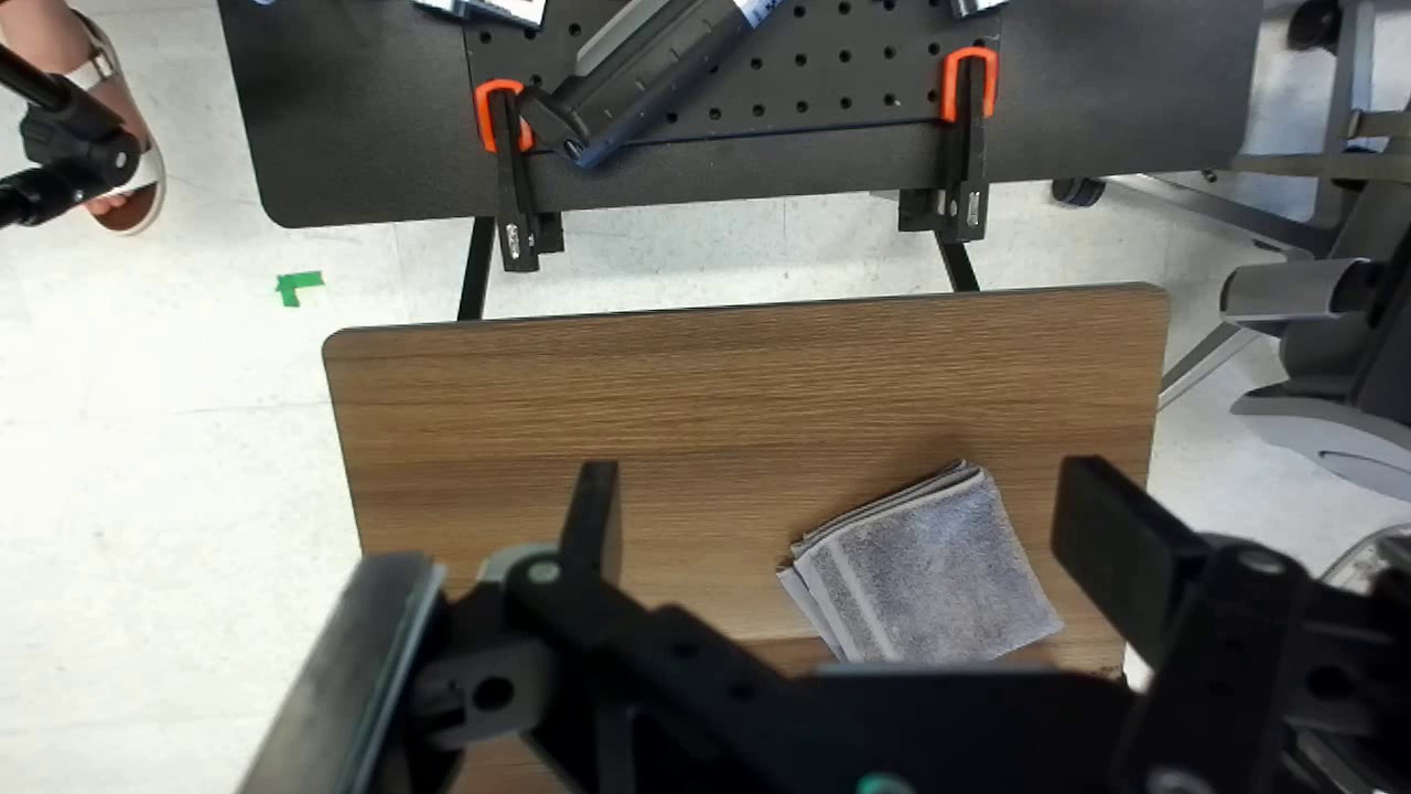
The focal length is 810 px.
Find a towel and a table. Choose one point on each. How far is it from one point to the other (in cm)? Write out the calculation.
Towel: pixel (932, 575), depth ≈ 66.7 cm
Table: pixel (684, 387), depth ≈ 62.8 cm
Offset across the image ≈ 25.5 cm
Depth offset = 66.7 − 62.8 = 3.9 cm
Straight-line distance = √(offset across the image² + depth offset²) = √(25.5² + 3.9²) = 25.8 cm
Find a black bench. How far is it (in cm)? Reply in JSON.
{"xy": [364, 122], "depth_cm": 50.0}
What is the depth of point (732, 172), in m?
0.511
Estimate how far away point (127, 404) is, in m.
1.353
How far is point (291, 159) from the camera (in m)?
0.506
